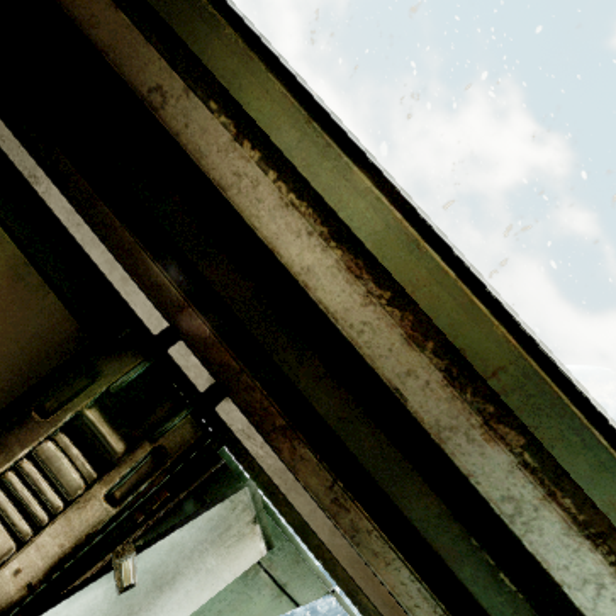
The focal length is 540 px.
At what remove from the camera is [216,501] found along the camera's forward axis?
56.7 inches

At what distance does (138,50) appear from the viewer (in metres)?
0.95

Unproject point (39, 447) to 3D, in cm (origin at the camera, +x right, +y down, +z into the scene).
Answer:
(-49, 25, 96)

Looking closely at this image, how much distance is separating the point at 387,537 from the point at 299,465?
0.68 feet

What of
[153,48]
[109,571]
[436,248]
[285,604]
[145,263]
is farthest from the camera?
[285,604]

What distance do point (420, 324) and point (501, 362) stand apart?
0.13 m

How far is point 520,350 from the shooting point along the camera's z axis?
87 centimetres

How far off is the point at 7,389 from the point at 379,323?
2.52 ft

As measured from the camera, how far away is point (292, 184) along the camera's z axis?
0.92 meters

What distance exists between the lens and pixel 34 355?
3.62ft

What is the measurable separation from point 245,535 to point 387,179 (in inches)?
43.7

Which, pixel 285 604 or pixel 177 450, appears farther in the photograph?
pixel 285 604

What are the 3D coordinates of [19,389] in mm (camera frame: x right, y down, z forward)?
(-601, 167, 1086)

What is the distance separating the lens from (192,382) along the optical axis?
1.14 m

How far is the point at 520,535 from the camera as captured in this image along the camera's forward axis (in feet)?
3.17

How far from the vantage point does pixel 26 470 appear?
3.10 feet

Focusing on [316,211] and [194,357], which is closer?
[316,211]

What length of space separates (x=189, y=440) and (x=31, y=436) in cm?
29

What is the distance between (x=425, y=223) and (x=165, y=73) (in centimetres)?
53

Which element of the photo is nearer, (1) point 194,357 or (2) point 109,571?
(1) point 194,357

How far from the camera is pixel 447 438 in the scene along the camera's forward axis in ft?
3.16

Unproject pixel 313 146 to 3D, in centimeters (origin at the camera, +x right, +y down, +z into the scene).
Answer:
(1, -27, 89)

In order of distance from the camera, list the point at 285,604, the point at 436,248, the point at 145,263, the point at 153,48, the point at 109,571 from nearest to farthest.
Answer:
the point at 436,248 → the point at 153,48 → the point at 145,263 → the point at 109,571 → the point at 285,604
